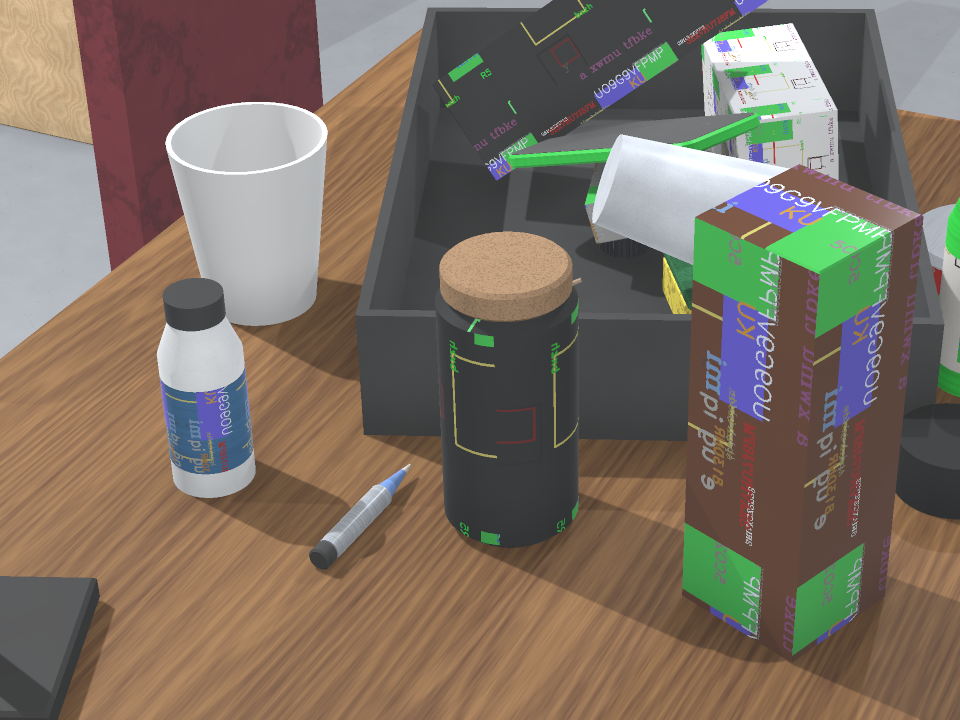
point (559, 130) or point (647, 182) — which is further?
point (559, 130)

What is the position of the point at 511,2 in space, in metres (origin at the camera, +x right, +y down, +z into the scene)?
(0.056, -0.632, 3.644)

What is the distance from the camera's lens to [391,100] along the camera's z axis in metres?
1.451

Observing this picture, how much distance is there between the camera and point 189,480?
3.469 feet

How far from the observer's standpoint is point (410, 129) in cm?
124.9

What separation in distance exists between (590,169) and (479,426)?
0.411 m

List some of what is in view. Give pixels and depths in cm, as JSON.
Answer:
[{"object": "phone", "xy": [658, 131], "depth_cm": 119.9}, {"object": "box", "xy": [773, 93], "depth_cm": 125.6}]

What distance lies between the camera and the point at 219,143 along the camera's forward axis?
3.972 feet

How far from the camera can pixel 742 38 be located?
4.363 ft

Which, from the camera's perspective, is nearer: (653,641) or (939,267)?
(653,641)

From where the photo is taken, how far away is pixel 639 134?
1204 mm

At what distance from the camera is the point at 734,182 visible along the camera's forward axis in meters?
1.102

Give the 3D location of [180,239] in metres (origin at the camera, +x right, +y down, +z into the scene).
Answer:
(-0.188, -0.075, 1.291)

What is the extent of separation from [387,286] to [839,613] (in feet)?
1.087

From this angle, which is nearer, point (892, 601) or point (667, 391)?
point (892, 601)

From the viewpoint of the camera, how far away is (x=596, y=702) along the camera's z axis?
3.027 feet

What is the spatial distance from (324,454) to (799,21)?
497 millimetres

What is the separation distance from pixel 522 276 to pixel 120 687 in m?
0.263
